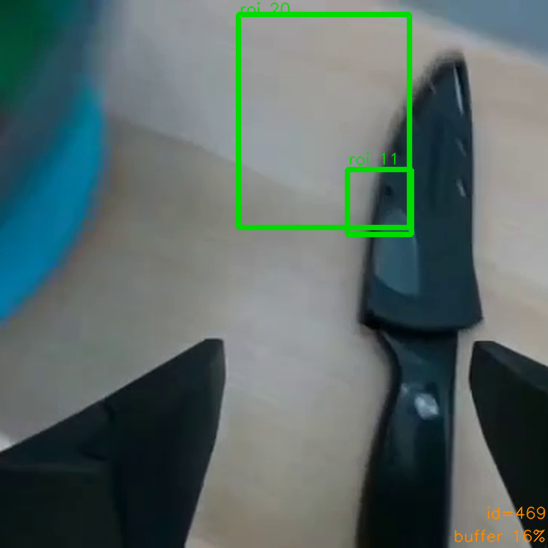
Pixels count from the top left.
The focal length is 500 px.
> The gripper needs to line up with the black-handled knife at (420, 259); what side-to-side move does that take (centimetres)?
It's 5.8 centimetres to the right.
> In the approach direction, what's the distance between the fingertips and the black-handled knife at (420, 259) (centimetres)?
Looks like 18.1 centimetres.
